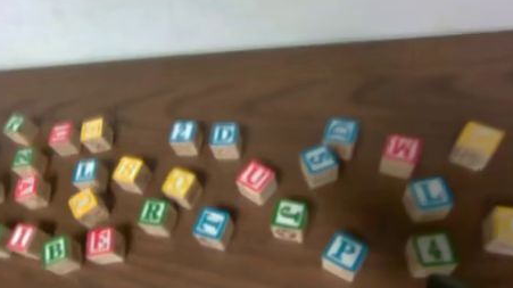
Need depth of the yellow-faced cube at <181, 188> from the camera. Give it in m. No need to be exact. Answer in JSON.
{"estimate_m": 0.40}
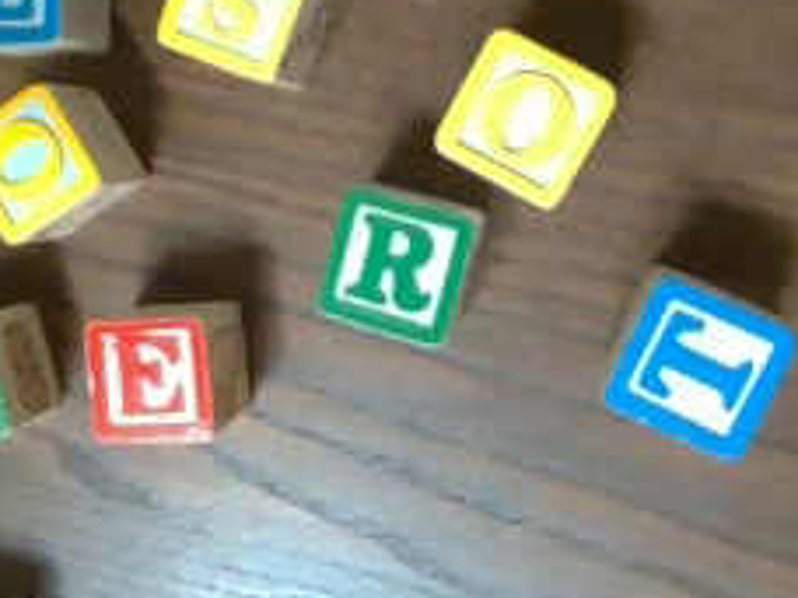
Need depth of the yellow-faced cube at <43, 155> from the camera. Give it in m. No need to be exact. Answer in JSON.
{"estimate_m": 0.27}
